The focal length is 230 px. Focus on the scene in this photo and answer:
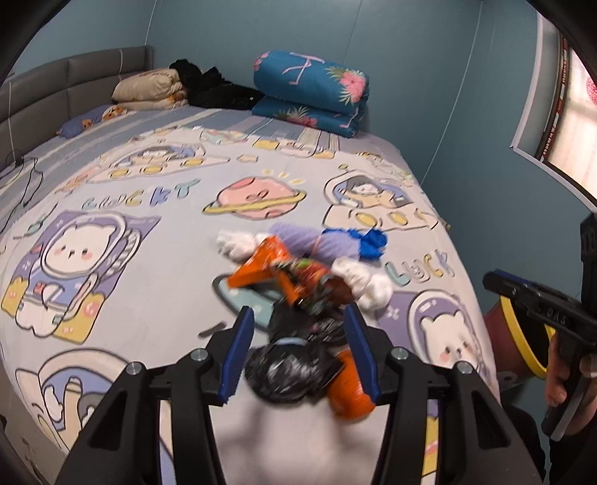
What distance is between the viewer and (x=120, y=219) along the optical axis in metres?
0.300

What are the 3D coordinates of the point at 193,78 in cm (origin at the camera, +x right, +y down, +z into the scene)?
(-76.1, -127.0, 117.5)

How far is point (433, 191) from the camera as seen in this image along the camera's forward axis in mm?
1386

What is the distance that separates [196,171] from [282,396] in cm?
48.5

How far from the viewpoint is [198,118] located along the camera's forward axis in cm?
101.3

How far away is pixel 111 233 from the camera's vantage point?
0.270 metres

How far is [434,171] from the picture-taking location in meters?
1.409

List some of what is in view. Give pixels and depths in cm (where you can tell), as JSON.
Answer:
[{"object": "beige pillow", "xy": [149, 88], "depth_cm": 102.5}, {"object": "window", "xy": [575, 119]}, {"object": "orange wrapper", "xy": [272, 269], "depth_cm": 24.4}, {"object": "cartoon bedspread", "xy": [123, 269], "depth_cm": 23.1}, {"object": "folded blue floral quilt", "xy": [313, 93], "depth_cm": 95.8}, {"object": "crumpled black plastic bag", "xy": [287, 369], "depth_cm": 15.8}]

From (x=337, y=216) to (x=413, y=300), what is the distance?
0.206 metres

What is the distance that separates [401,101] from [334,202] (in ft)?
4.631

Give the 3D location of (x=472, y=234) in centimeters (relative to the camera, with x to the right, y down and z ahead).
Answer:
(84.6, -9.1, 87.8)

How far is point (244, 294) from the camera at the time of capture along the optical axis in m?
0.258

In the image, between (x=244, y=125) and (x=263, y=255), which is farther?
(x=244, y=125)

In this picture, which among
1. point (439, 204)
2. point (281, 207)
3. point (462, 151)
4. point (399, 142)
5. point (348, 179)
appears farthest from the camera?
point (399, 142)

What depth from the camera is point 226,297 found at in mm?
249

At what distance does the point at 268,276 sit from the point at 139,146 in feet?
2.139

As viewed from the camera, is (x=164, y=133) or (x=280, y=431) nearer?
(x=280, y=431)

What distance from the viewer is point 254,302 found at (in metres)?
0.253
